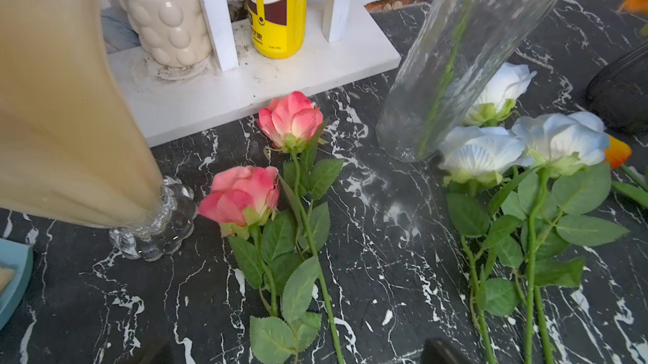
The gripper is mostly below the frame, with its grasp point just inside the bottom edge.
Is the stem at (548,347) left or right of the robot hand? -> right
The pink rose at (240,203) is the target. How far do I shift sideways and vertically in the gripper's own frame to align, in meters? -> left 0.056; down 0.028
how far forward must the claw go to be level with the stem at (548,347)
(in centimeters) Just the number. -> 10.2
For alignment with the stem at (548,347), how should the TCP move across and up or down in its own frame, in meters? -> right 0.234; down 0.138
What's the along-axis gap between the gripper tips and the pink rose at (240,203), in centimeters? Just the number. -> 16.4
